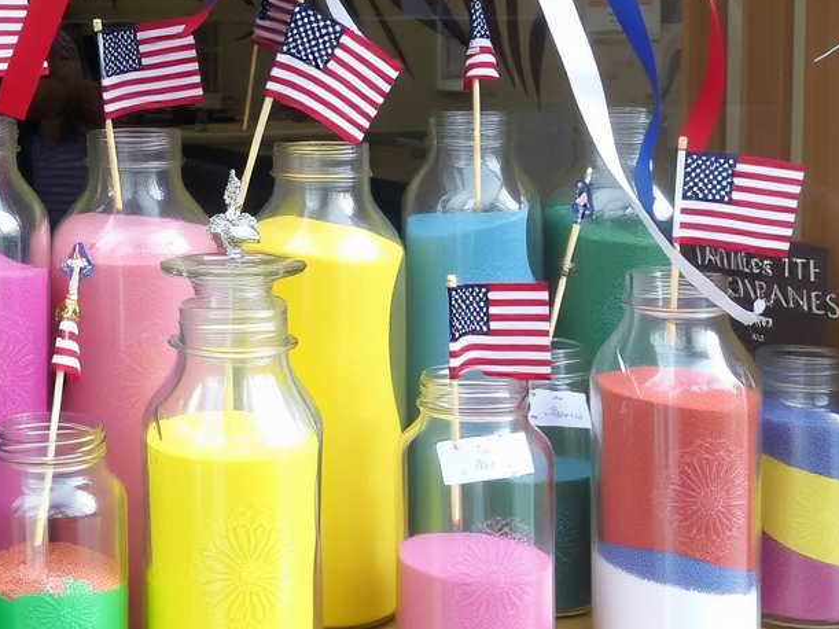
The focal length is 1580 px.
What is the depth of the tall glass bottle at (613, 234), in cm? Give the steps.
Endpoints: (643, 109), (590, 362)
Actual size ≈ 18.1 cm
Size in the image = sqrt((643 - 590)^2 + (362 - 109)^2) = 258 px
Depth = focal length * actual size / size in the image = 1580 * 18.1 / 258 = 110.8 cm
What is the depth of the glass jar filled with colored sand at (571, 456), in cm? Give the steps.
Endpoints: (557, 337), (566, 615)
Actual size ≈ 18.0 cm
Size in the image = sqrt((566 - 557)^2 + (615 - 337)^2) = 278 px
Depth = focal length * actual size / size in the image = 1580 * 18.0 / 278 = 102.3 cm
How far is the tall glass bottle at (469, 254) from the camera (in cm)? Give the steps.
Endpoints: (501, 113), (411, 414)
Actual size ≈ 21.1 cm
Size in the image = sqrt((501 - 411)^2 + (414 - 113)^2) = 314 px
Depth = focal length * actual size / size in the image = 1580 * 21.1 / 314 = 106.2 cm
